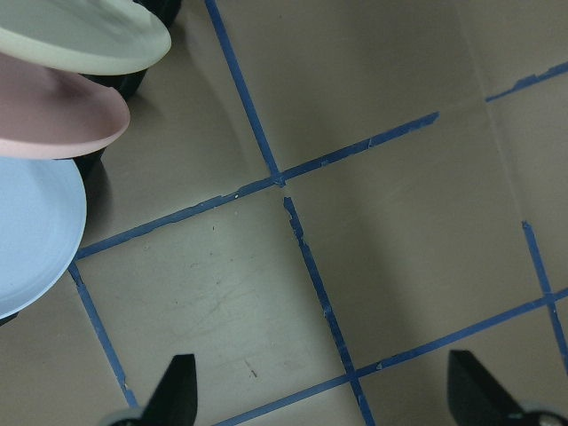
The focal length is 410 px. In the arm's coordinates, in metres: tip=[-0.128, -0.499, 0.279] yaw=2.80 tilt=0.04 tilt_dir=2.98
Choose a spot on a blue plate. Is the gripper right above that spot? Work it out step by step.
Blue plate: pixel (35, 231)
Spot straight below the gripper: (288, 241)
Gap right in the image ≈ -0.261 m
Gap up in the image ≈ 0.018 m
Image right, in the arm's axes = (cos(yaw), sin(yaw)) = (cos(2.80), sin(2.80)) = (-0.942, 0.335)
Image up, in the arm's axes = (-sin(yaw), cos(yaw)) = (-0.335, -0.942)
Move = gap right · image right + gap up · image up = -0.261 · (-0.942, 0.335) + 0.018 · (-0.335, -0.942) = (0.240, -0.104) m
Goal = tip + move = (-0.128, -0.499) + (0.240, -0.104) = (0.112, -0.603) m
Length of the move = √(0.240² + (-0.104)²) = 0.262 m
Lined up (within 0.02 m)? 0.262 ≥ 0.02, so no
